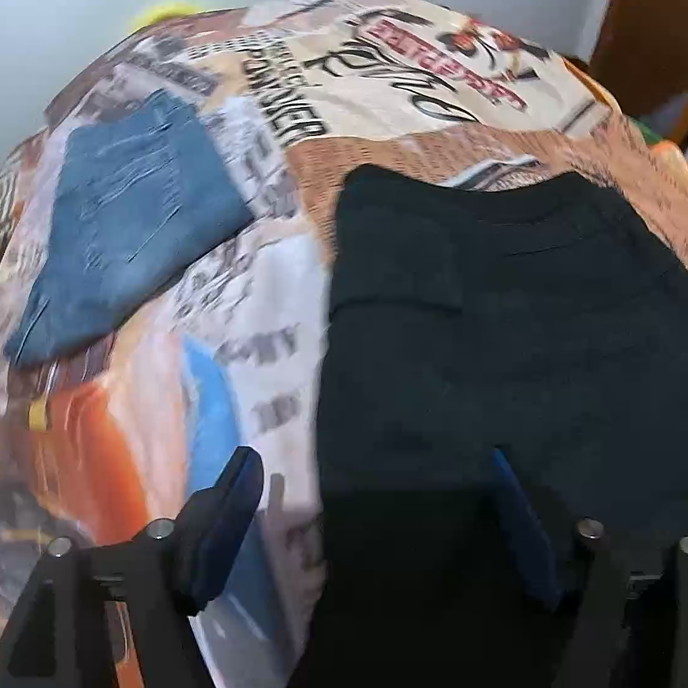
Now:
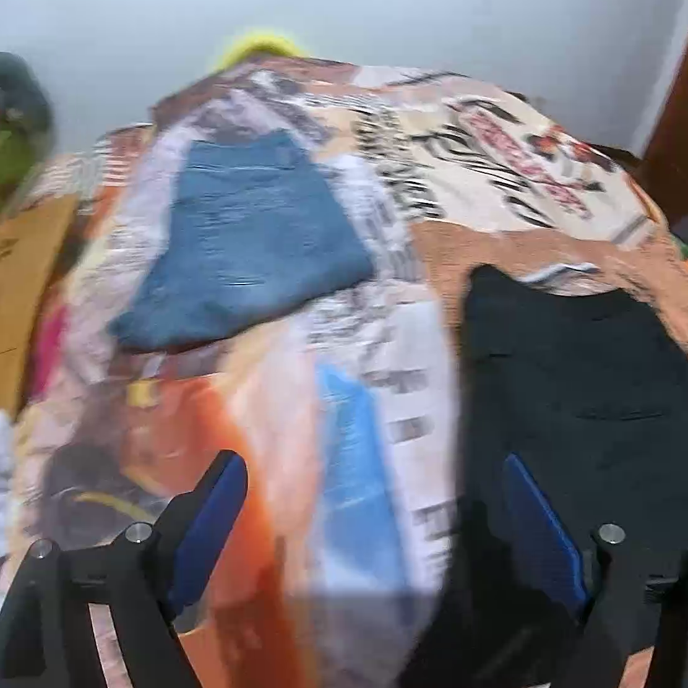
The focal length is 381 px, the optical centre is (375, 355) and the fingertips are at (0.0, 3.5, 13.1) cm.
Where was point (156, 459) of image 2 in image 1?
[59, 483]
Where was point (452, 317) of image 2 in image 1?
[331, 249]
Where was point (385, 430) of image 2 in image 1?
[249, 418]
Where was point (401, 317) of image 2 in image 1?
[262, 263]
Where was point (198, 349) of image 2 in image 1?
[86, 351]
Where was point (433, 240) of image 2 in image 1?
[315, 161]
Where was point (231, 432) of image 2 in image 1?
[115, 438]
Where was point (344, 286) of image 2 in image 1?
[221, 240]
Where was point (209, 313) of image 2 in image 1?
[88, 309]
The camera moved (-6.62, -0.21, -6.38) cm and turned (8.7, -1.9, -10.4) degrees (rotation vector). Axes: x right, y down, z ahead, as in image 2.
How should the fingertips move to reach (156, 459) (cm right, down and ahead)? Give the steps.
In image 1: (59, 483)
Lens distortion: too large to triangulate
Depth ≈ 24.5 cm
Right of the camera ≈ -16.5 cm
Down from the camera ≈ 7.9 cm
Offset = (right, down, depth) − fingertips = (-16.5, 7.9, 24.5) − (0.0, 3.5, 13.1) = (-16.5, 4.4, 11.4) cm
Would closing now pinch that exact spot? no
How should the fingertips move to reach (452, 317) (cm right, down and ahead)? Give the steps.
In image 1: (331, 249)
Lens distortion: small
With the camera's turn undone = (331, 249) rotated by (-8.7, 1.9, 10.4) degrees = (359, 304)
Shift in x = 359 − 452 = -93 px
Pixels from centre = 359 − 375 = -16 px
Depth = (focal length × move right − pixels from centre × move ahead) / shift = (381 × (-6.62) − (-16) × (-6.38)) / (-93) = (-2522.22 − 102.08) / (-93) = -2624.3 / (-93) = 28.2 cm
Right of the camera = (x − centre x) × depth / focal length = (452 − 375) × 28.2 / 381 = 5.7 cm
Down from the camera = (y − centre y) × depth / focal length = (317 − 355) × 28.2 / 381 = -2.8 cm
Offset = (right, down, depth) − fingertips = (5.7, -2.8, 28.2) − (0.0, 3.5, 13.1) = (5.7, -6.3, 15.1) cm
Would closing now pinch that exact spot? no
